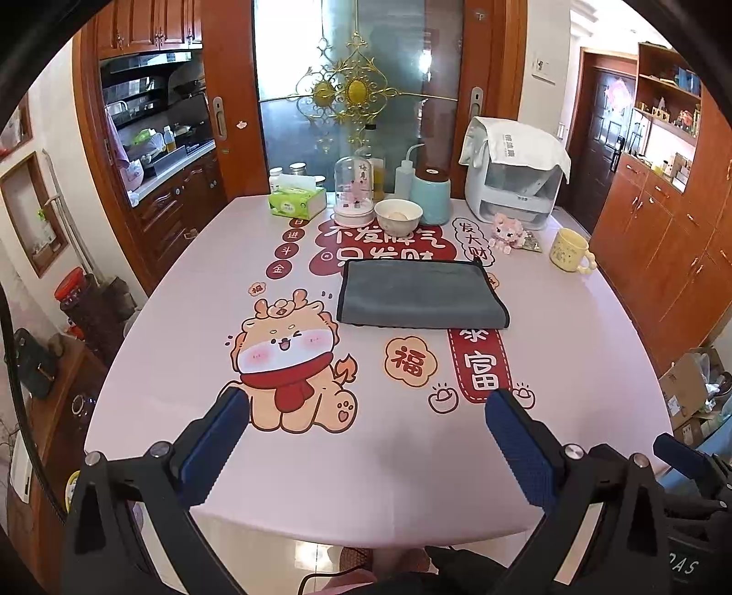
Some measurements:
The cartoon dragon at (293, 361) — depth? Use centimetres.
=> 41.8 centimetres
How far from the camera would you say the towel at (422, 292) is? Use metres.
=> 0.505 metres
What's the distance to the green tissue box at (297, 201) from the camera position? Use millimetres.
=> 679 millimetres
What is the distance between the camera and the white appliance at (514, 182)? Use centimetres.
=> 62.2 centimetres
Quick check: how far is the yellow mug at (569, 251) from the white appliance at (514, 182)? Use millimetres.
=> 235 millimetres
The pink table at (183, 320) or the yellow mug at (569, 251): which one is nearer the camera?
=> the pink table
